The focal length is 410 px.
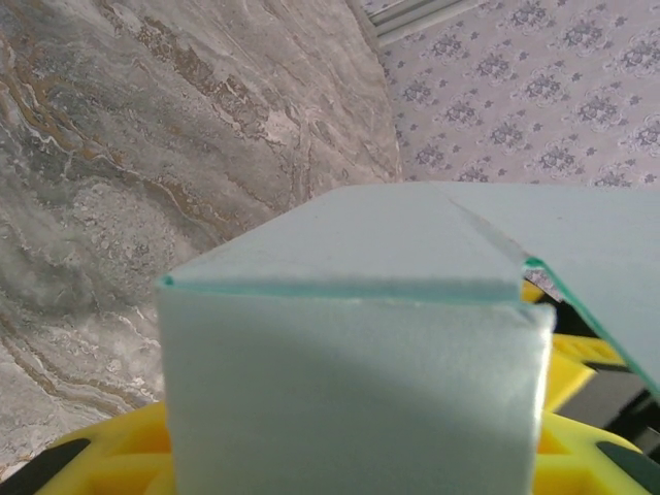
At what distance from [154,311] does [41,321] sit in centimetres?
5.4

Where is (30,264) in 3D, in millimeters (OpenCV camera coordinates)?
(-126, 7, 165)

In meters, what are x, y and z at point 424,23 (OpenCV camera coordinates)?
(0.155, -0.390, 0.695)

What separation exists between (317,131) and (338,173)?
53 millimetres

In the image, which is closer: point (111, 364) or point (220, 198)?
point (111, 364)

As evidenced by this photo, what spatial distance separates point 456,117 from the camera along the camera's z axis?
2.271 ft

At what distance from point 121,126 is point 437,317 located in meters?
0.222

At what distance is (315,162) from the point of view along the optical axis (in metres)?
0.400

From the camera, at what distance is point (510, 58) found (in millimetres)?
646

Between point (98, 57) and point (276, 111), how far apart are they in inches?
6.39

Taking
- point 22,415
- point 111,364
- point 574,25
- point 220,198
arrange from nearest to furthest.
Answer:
point 22,415
point 111,364
point 220,198
point 574,25

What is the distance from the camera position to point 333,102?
463 mm

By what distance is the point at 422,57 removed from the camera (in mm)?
711

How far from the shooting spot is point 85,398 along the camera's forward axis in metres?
0.175

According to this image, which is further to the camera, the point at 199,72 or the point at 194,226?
the point at 199,72

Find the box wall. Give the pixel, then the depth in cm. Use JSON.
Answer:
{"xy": [350, 362], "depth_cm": 4.6}

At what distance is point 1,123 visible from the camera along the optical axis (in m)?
0.164

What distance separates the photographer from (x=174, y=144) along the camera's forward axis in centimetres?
24.4
